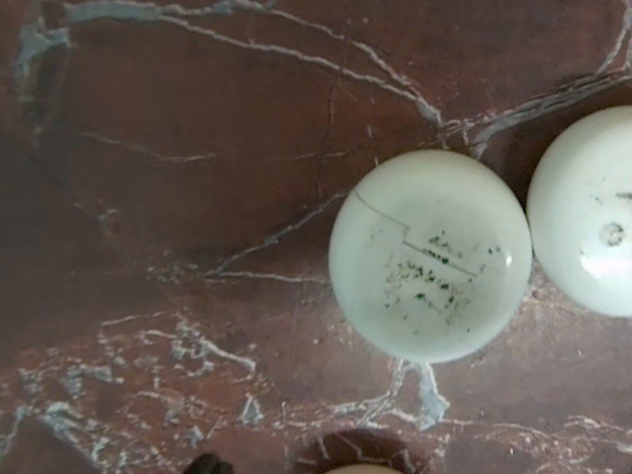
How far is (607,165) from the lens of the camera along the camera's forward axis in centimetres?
11.3

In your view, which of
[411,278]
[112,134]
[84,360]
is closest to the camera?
[411,278]

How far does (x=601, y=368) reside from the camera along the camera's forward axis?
0.487 ft

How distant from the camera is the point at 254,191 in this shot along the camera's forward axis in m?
0.15

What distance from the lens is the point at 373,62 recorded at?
0.13 meters

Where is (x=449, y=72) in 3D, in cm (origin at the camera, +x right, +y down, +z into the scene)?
(3.4, -3.9, 13.0)

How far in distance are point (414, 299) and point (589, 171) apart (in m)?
0.05

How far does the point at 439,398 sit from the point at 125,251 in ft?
0.31

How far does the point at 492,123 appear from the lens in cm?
13.2

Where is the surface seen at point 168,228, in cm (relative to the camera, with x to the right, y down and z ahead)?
(-3.6, -0.3, 15.4)

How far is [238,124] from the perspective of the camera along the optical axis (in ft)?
0.47

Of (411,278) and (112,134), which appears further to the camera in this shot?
(112,134)

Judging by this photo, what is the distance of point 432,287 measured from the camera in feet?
0.41

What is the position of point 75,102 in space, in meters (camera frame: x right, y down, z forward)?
(-0.057, -0.032, 0.147)

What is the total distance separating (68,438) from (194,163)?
0.08 m

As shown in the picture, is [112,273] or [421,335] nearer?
[421,335]

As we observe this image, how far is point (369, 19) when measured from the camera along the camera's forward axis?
5.07 inches

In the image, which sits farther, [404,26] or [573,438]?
[573,438]

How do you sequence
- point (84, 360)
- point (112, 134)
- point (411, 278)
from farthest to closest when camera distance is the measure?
point (84, 360)
point (112, 134)
point (411, 278)

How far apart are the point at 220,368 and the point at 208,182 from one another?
0.164 feet

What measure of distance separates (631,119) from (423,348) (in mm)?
71

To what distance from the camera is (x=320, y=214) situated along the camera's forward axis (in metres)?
0.15

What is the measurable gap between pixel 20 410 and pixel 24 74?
0.09 meters
